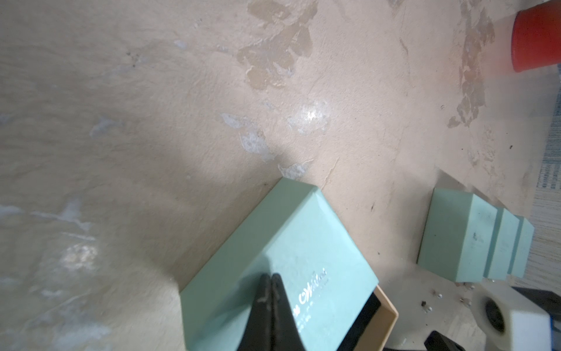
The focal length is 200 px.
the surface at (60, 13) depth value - 0.076 metres
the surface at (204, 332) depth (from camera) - 0.080 metres
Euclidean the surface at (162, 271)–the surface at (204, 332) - 0.037 metres
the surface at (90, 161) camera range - 0.084 metres
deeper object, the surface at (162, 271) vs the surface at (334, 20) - the surface at (334, 20)
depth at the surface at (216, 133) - 0.108 metres
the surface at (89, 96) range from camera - 0.082 metres
